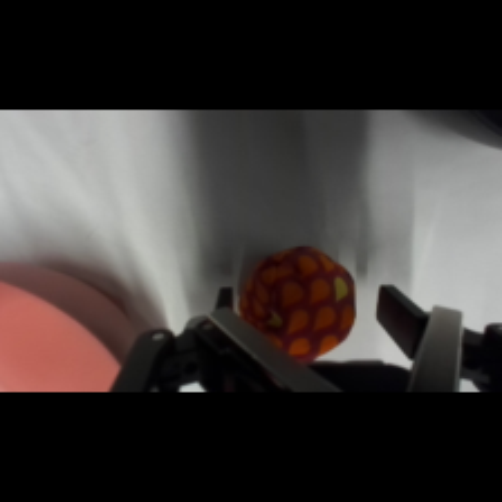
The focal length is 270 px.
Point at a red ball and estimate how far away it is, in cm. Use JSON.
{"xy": [299, 303], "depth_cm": 13.4}
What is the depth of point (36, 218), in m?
0.17
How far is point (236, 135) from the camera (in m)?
0.16
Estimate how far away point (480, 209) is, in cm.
17.1
